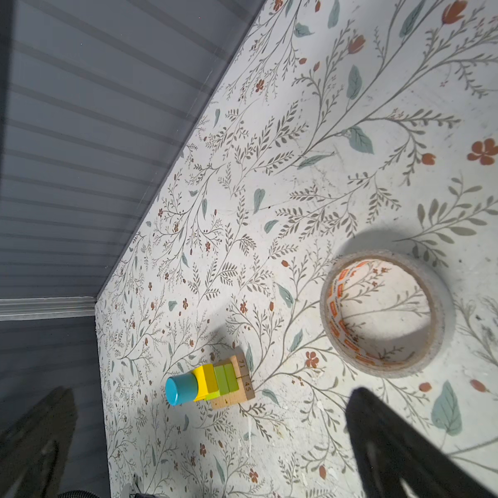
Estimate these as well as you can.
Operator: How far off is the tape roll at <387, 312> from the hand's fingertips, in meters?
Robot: Estimated at 0.199 meters.
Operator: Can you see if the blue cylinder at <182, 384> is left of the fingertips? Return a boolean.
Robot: True
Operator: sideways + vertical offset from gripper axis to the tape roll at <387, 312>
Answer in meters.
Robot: The sideways and vertical offset from the gripper's axis to the tape roll at <387, 312> is 0.148 meters to the right and 0.064 meters down.
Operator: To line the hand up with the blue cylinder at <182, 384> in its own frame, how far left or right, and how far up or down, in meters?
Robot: It's 0.031 meters to the left and 0.194 meters down in the gripper's frame.
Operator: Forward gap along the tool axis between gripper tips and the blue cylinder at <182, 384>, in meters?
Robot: That'd be 0.158 meters.
